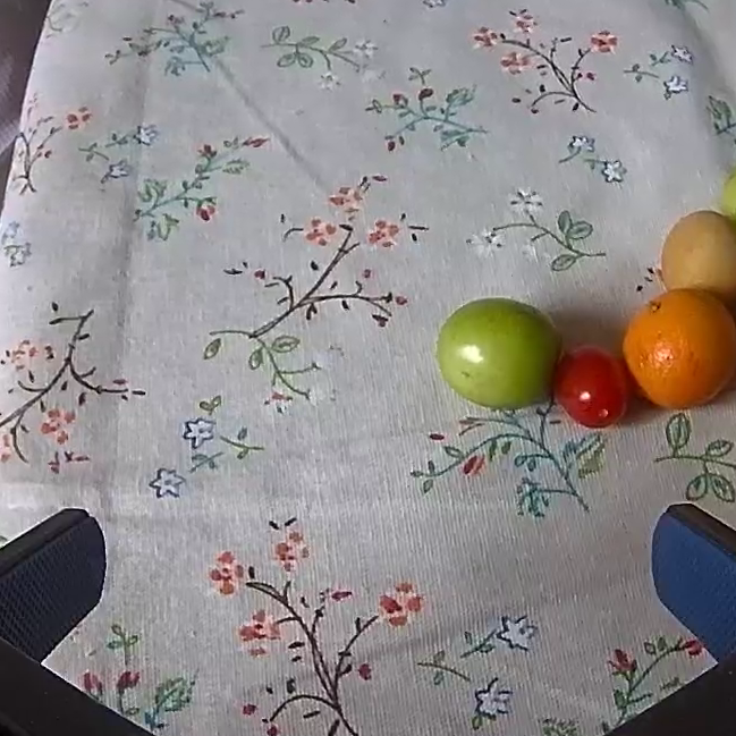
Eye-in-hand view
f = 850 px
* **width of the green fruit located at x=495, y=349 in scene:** 3 centimeters
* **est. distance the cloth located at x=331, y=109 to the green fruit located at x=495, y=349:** 13 centimeters
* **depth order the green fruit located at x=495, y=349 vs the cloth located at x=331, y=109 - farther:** The cloth
